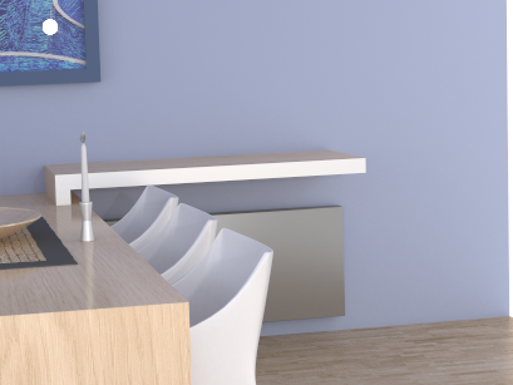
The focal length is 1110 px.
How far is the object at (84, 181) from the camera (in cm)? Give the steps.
Edges: (84, 135), (84, 242)
Real size ≈ 33.8 cm
Apparent size = 242 - 135 = 107 px
Distance from the camera = focal length * real size / apparent size = 1110 * 33.8 / 107 = 350.6 cm
